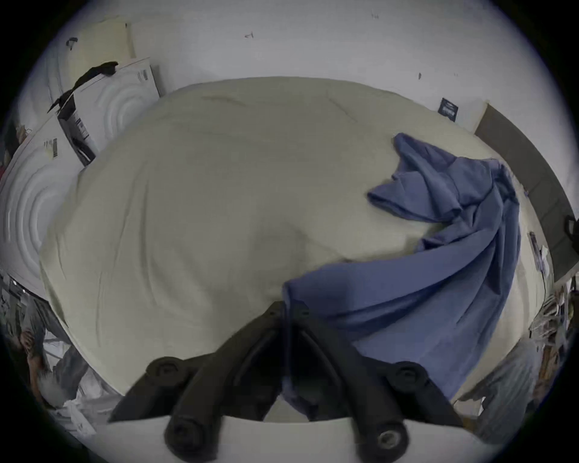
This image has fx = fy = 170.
* **pixel [155, 137] camera distance (m):** 0.27
* **pixel [330, 268] depth (m):** 0.13
* **estimated depth of pixel [253, 123] (m):** 0.26
* **pixel [382, 237] range from camera (m):** 0.15
* **pixel [339, 202] observed depth (m):** 0.17
